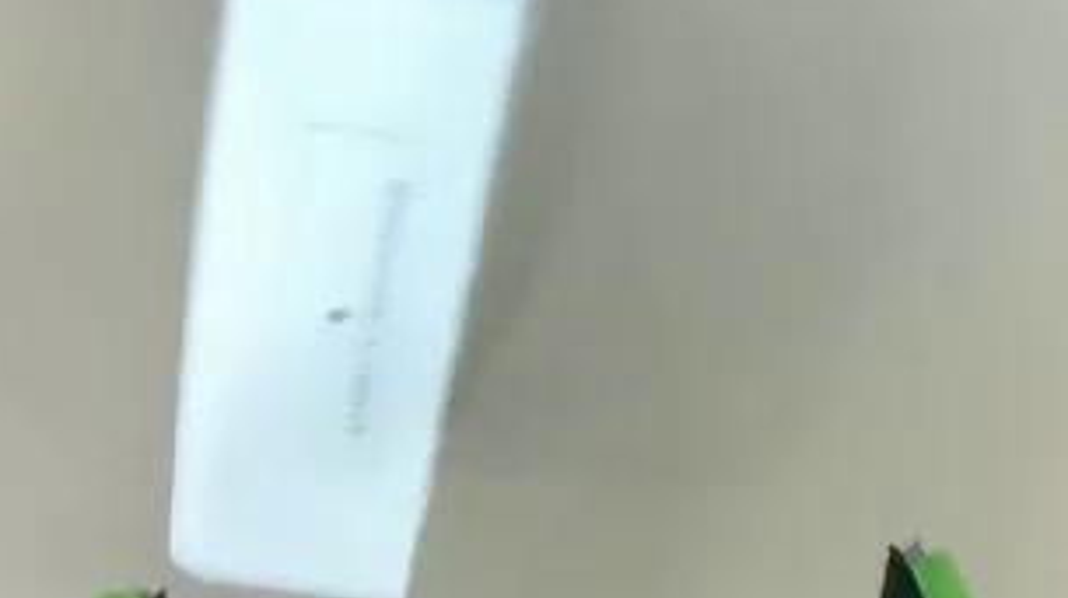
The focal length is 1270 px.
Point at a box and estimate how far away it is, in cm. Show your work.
Pixel: (358, 239)
Edges: (193, 217), (476, 264)
Span in the image = √((476 - 193)² + (264 - 217)²) = 287 px
Real span ≈ 5.0 cm
Depth = focal length · real span / span in the image = 1270 · 5.0 / 287 = 22.1 cm
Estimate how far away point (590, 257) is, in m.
0.29
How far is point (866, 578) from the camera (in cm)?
30.6
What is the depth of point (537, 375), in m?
0.30
